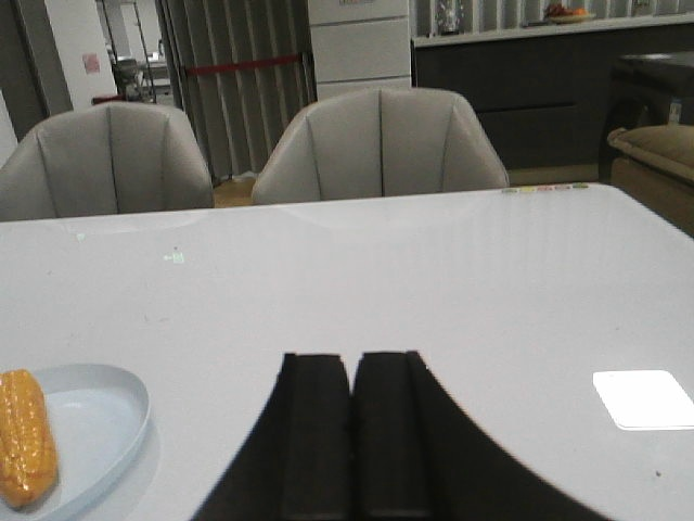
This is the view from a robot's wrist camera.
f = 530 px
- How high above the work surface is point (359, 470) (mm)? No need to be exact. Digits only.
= 198
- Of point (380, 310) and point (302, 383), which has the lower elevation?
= point (380, 310)
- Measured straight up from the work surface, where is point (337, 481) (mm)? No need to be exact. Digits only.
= 200
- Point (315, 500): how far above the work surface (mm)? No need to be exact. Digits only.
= 201
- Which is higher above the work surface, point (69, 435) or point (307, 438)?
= point (307, 438)
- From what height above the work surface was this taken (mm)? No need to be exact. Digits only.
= 263
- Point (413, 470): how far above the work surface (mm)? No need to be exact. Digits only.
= 198
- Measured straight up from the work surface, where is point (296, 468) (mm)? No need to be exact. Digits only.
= 201
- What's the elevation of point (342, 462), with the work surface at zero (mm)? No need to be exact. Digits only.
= 200
